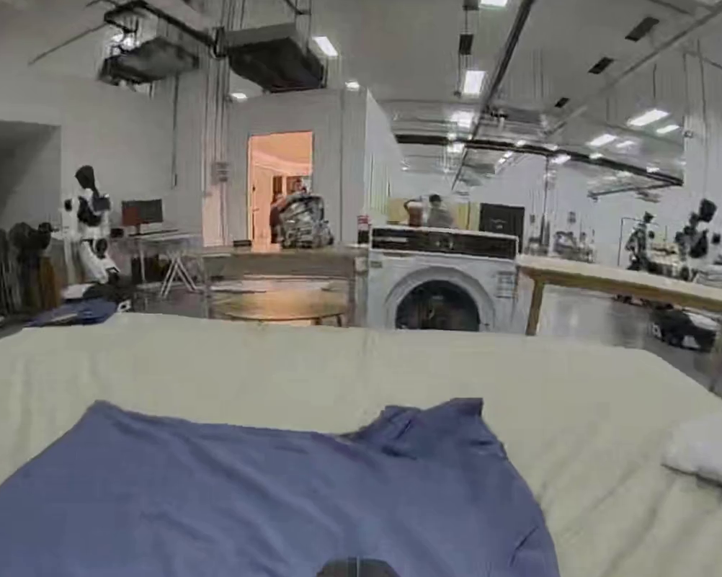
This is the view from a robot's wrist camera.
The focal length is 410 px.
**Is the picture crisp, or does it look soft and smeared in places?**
It looks soft and smeared in places, especially in the background.

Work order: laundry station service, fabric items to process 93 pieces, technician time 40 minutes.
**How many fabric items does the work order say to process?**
93 pieces

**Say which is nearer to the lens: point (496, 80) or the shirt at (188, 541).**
The shirt at (188, 541)

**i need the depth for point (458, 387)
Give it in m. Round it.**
0.7 m

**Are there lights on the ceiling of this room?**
Yes, several bright lights are on the ceiling.

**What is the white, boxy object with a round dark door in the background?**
It is a front-loading washing machine or dryer.

